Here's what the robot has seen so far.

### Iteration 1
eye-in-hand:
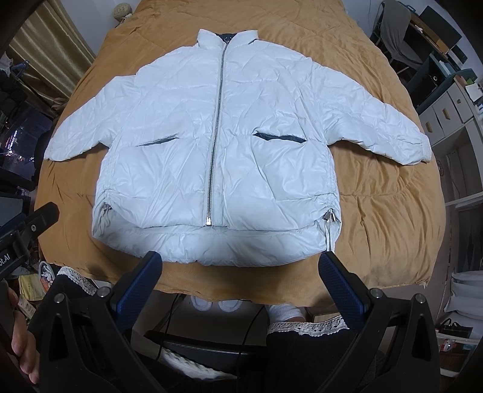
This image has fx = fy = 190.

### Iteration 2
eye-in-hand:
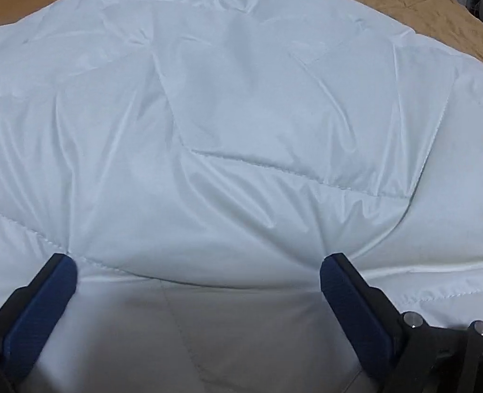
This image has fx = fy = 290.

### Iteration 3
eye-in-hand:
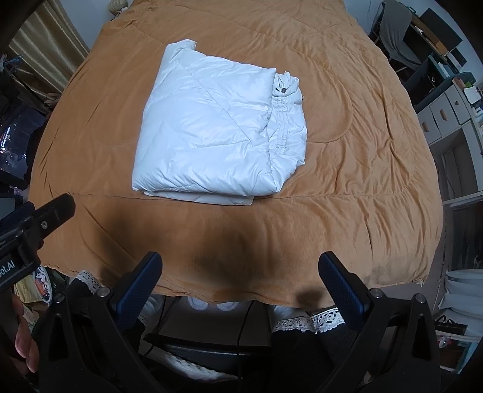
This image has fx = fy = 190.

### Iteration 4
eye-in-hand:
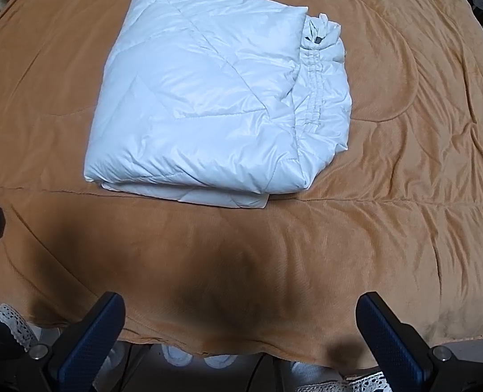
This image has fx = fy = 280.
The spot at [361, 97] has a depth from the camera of forty-three centimetres.
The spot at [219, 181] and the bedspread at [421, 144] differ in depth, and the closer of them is the spot at [219, 181].
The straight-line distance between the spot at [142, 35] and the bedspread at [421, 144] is fifty centimetres.
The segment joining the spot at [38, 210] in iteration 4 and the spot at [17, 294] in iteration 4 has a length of fifteen centimetres.
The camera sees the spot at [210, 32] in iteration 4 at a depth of thirty-two centimetres.
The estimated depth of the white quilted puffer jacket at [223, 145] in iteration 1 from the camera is thirty-eight centimetres.
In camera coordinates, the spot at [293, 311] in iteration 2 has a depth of twelve centimetres.
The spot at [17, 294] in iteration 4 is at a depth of thirty-two centimetres.
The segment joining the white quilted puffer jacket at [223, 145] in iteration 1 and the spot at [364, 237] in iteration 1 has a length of thirty-six centimetres.
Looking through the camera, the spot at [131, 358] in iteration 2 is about ten centimetres away.
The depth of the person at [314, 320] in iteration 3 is twenty-nine centimetres.
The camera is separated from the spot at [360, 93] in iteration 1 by thirty-eight centimetres.
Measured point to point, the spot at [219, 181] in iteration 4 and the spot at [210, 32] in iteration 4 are twenty-one centimetres apart.
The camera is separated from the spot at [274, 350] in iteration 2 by eleven centimetres.
